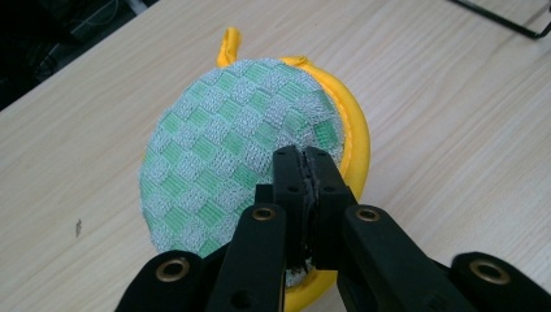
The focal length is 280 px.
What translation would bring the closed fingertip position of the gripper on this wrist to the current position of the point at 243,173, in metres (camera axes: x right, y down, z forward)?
(-0.023, 0.000, 0.008)

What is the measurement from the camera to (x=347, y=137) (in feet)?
0.456

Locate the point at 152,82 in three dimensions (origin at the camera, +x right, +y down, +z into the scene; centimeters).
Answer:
(-13.5, -8.1, 30.8)

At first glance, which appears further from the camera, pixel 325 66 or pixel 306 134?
pixel 325 66

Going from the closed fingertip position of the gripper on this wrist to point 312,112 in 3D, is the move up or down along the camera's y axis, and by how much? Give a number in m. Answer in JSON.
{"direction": "up", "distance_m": 0.027}

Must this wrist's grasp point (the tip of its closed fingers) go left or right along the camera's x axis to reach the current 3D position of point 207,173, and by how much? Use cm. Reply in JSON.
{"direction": "left", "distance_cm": 4.1}

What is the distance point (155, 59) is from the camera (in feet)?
1.061

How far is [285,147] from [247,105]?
0.108ft

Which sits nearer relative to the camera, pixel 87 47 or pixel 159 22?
pixel 159 22

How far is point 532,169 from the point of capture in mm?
191

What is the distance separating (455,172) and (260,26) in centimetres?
23.7

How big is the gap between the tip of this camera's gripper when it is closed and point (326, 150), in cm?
2.3

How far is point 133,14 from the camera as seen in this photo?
4.849 feet

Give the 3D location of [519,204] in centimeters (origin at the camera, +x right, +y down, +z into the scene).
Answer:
(16.1, 3.2, 18.4)

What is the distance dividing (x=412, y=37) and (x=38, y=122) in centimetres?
41.1

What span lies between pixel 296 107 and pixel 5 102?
71.95 inches

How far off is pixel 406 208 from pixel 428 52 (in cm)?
14.4

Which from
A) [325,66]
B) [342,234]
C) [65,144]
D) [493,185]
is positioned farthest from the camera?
[65,144]

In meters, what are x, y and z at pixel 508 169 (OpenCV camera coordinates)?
(0.162, 0.009, 0.195)

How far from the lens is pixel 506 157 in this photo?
19.8cm

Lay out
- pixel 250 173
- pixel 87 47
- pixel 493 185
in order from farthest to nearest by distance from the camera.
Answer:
pixel 87 47 > pixel 493 185 > pixel 250 173

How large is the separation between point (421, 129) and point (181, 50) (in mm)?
263

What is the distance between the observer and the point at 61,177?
0.281 meters

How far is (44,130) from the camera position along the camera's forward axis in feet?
1.030

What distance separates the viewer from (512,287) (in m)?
0.053

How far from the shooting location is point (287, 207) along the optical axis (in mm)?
81

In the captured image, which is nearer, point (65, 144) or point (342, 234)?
point (342, 234)
